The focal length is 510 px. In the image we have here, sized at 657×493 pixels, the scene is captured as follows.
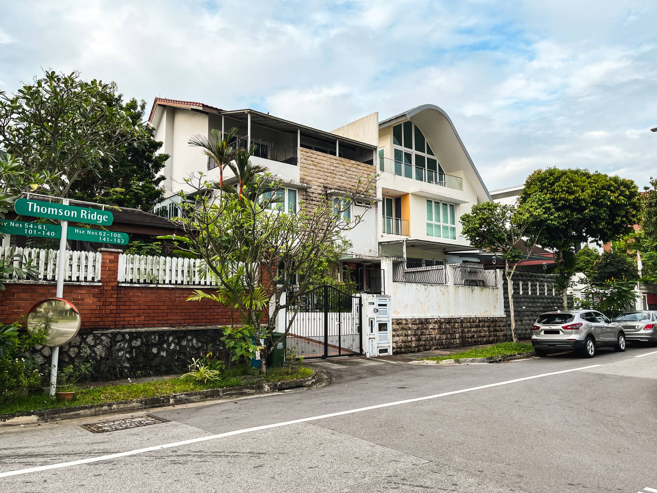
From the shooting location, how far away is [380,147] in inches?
1080

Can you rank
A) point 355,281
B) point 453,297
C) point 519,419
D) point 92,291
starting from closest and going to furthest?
point 519,419 < point 92,291 < point 453,297 < point 355,281

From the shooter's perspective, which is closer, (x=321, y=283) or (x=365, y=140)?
(x=321, y=283)

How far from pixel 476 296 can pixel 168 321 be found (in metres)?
13.2

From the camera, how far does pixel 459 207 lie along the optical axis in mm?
30359

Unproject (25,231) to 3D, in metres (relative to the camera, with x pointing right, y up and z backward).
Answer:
(-5.02, 0.25, -8.38)

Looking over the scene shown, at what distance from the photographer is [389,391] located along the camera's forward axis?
9.81 m

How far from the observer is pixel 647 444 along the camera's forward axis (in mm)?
5969

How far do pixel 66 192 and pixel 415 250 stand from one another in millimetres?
19534

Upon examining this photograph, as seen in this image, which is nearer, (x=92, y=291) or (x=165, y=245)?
(x=92, y=291)

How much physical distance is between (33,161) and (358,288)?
1422 centimetres

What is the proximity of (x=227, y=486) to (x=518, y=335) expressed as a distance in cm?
1975

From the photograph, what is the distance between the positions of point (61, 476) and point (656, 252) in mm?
41221

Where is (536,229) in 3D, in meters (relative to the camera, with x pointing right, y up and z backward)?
(8.07, 0.67, -19.62)

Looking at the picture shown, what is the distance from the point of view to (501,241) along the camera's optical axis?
19250 millimetres

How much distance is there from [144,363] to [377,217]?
16341 mm

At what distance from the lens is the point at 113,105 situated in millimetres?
20922

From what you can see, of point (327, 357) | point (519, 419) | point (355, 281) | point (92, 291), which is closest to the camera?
point (519, 419)

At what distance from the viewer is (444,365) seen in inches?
584

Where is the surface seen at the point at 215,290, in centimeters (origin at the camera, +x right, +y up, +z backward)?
(-271, -107, -1214)

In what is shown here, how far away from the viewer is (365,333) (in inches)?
629

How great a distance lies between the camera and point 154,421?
741 cm

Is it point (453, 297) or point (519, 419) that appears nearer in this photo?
point (519, 419)
